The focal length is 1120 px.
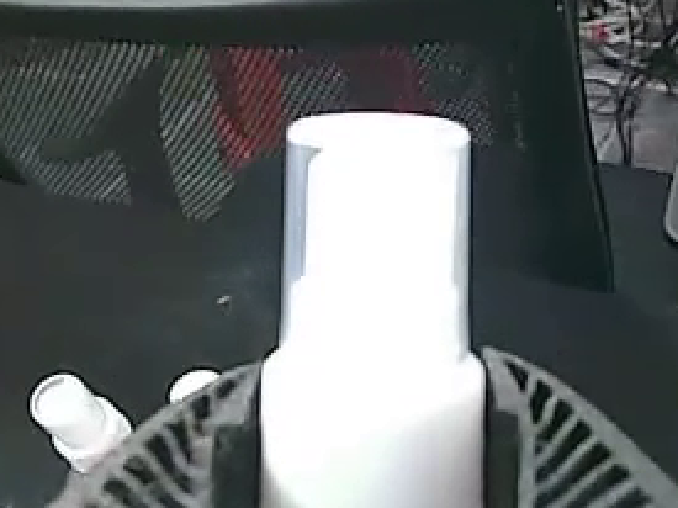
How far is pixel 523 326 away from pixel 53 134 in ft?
0.882

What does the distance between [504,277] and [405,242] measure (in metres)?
0.439

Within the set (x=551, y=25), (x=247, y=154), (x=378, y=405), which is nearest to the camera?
(x=378, y=405)

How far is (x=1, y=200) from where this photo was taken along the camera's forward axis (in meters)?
0.687

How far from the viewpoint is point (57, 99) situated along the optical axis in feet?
1.833

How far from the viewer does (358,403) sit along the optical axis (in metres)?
0.116

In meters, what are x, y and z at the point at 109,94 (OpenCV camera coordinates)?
(-0.109, -0.076, 0.536)

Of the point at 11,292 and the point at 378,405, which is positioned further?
the point at 11,292

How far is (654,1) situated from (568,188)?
1.351 metres

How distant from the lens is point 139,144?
1.886ft

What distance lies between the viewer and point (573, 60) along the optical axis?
43.9 centimetres

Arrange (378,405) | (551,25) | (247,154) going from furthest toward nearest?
(247,154), (551,25), (378,405)

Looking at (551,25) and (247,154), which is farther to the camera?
(247,154)

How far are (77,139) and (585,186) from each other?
26.6 centimetres

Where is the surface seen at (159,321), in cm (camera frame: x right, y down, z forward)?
(-9.1, 3.4, 58.0)

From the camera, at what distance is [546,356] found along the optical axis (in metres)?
0.506

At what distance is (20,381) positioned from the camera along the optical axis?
569 millimetres

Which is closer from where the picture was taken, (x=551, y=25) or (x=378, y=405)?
(x=378, y=405)

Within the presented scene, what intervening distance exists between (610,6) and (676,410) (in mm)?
1422

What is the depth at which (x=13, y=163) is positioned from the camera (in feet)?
2.181

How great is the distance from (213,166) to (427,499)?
459mm

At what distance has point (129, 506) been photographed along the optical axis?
0.105 meters

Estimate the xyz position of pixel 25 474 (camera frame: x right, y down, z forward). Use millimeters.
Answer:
(-141, 99, 525)
